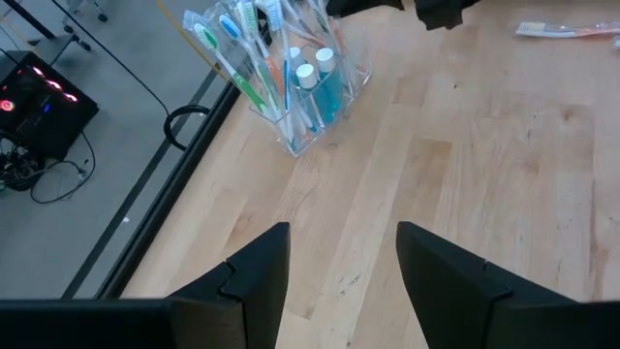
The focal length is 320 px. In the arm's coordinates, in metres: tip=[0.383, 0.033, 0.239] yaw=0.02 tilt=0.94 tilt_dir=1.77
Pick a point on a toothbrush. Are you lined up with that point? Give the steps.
Toothbrush: at (205, 37)
Spot straight below the gripper: (381, 326)
Error right in the image ≈ -0.141 m
Error up in the image ≈ 0.260 m
Image right, in the arm's axes = (cos(yaw), sin(yaw)) = (cos(0.02), sin(0.02)) = (1.000, 0.020)
Image up, in the arm's axes = (-sin(yaw), cos(yaw)) = (-0.020, 1.000)
Move = error right * image right + error up * image up = -0.141 * (1.000, 0.020) + 0.260 * (-0.020, 1.000) = (-0.146, 0.257) m
Goal = tip + move = (0.383, 0.033) + (-0.146, 0.257) = (0.237, 0.290) m
Length of the move = sqrt((-0.146)^2 + 0.257^2) = 0.296 m
Lined up (within 0.02 m)? 0.296 >= 0.02, so no
